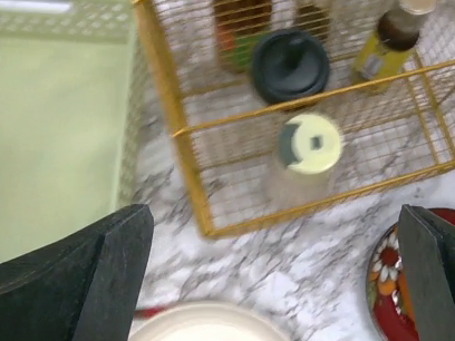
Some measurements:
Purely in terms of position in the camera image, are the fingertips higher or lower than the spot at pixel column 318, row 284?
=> Higher
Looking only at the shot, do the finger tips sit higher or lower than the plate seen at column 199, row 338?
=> Higher
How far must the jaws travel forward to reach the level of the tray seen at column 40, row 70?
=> Approx. 11.2 inches
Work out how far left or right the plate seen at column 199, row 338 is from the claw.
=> Left: 3.3 inches
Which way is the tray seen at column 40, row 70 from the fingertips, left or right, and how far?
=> Left: 10.2 inches
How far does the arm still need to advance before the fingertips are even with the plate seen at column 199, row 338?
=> Approx. 2.2 inches
